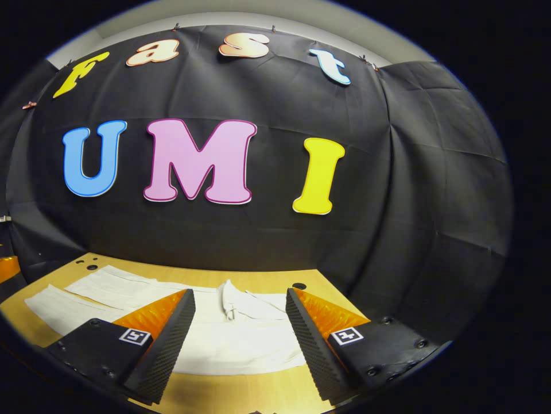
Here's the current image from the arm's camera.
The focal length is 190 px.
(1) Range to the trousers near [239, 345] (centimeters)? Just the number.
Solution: 29.7
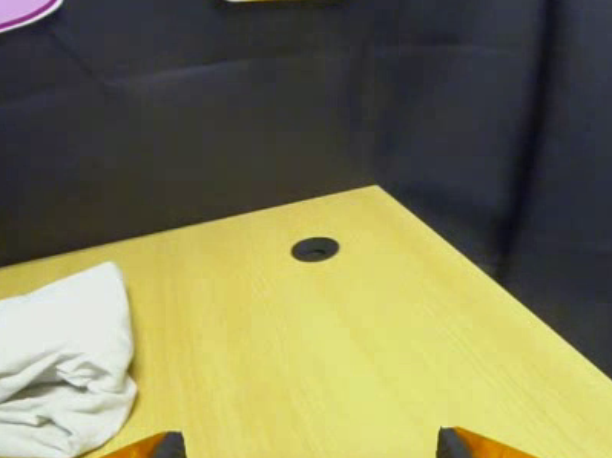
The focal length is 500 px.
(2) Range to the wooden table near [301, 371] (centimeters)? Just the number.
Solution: 37.5
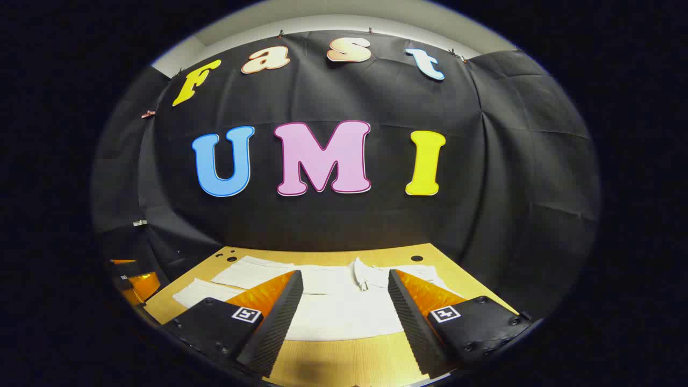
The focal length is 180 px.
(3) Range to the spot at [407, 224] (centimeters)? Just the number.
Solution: 74.1
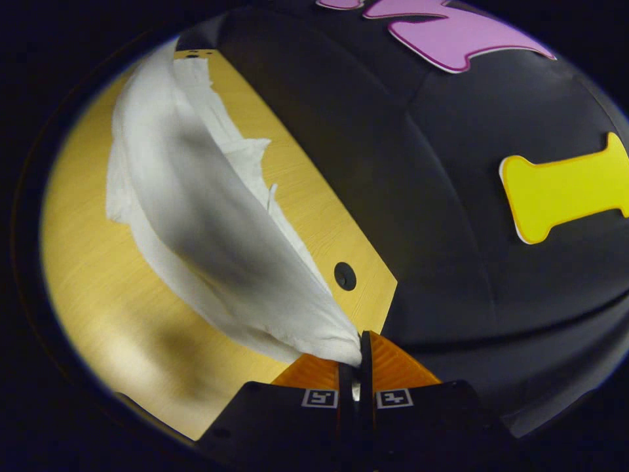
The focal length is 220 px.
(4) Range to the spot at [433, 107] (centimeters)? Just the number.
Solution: 20.1
